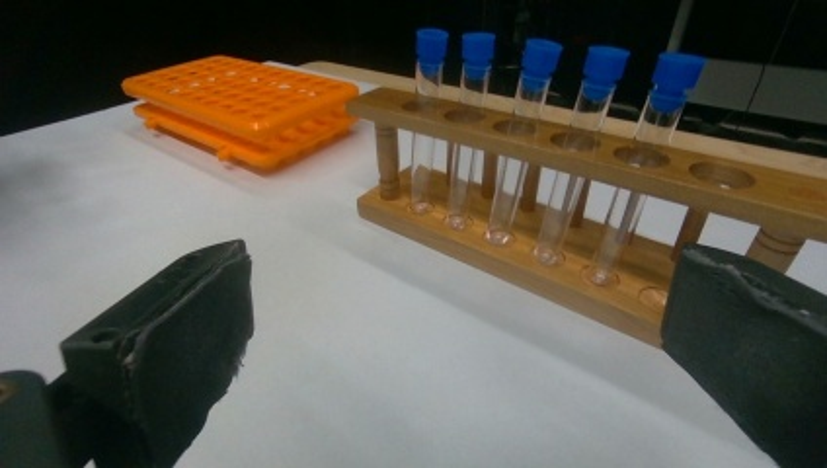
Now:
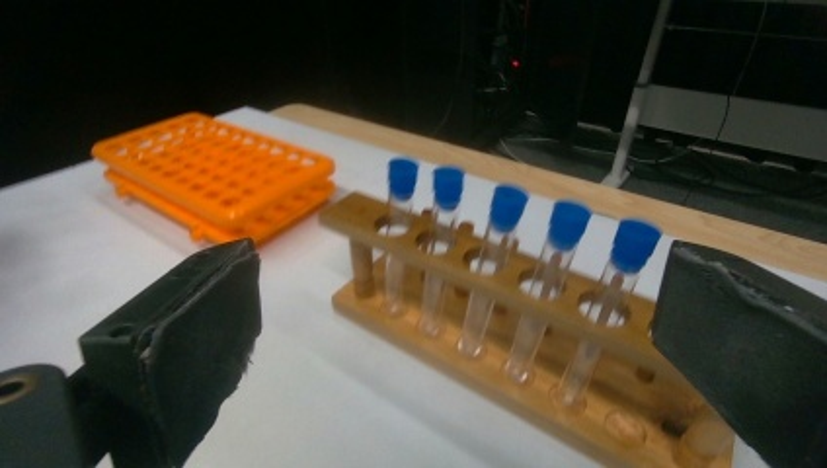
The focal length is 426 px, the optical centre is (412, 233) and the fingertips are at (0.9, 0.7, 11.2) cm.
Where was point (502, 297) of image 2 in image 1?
[535, 153]
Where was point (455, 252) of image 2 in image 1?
[485, 123]
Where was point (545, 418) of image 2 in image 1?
[576, 293]
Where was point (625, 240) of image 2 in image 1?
[667, 64]
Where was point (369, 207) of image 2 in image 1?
[397, 96]
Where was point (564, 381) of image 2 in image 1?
[595, 262]
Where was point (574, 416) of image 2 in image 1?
[607, 291]
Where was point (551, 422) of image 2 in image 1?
[583, 296]
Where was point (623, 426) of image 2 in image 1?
[658, 299]
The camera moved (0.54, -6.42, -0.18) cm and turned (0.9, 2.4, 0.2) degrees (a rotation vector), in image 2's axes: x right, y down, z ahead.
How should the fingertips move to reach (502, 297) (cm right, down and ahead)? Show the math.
Match in image 1: (535, 153)
Lens distortion: small
Corrected for the turn = (535, 153) rotated by (-0.9, -2.4, -0.2) degrees = (515, 160)
Parallax in y = 160 - 297 = -137 px
Pixels from centre = 160 - 233 = -73 px
Depth = (focal length * move down - pixels from centre * move ahead) / parallax = (426 * (-6.42) - (-73) * (-0.18)) / (-137) = (-2734.92 - 13.14) / (-137) = -2748.06 / (-137) = 20.1 cm
Right of the camera = (x - centre x) * depth / focal length = (502 - 412) * 20.1 / 426 = 4.2 cm
Down from the camera = (y - centre y) * depth / focal length = (297 - 233) * 20.1 / 426 = 3.0 cm
From the fingertips = (right, down, depth) - fingertips = (4.2, 3.0, 20.1) - (0.9, 0.7, 11.2) = (3.3, 2.3, 8.9) cm
If I closed now, would that point be between the fingertips? no
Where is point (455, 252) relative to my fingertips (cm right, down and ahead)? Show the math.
Match in image 1: (485, 123)
Lens distortion: small
Corrected for the turn = (485, 123) rotated by (-0.9, -2.4, -0.2) degrees = (466, 131)
Parallax in y = 131 - 252 = -121 px
Pixels from centre = 131 - 233 = -102 px
Depth = (focal length * move down - pixels from centre * move ahead) / parallax = (426 * (-6.42) - (-102) * (-0.18)) / (-121) = (-2734.92 - 18.36) / (-121) = -2753.28 / (-121) = 22.8 cm
Right of the camera = (x - centre x) * depth / focal length = (455 - 412) * 22.8 / 426 = 2.3 cm
Down from the camera = (y - centre y) * depth / focal length = (252 - 233) * 22.8 / 426 = 1.0 cm
From the fingertips = (right, down, depth) - fingertips = (2.3, 1.0, 22.8) - (0.9, 0.7, 11.2) = (1.4, 0.3, 11.6) cm
If I closed now, would that point be between the fingertips? no
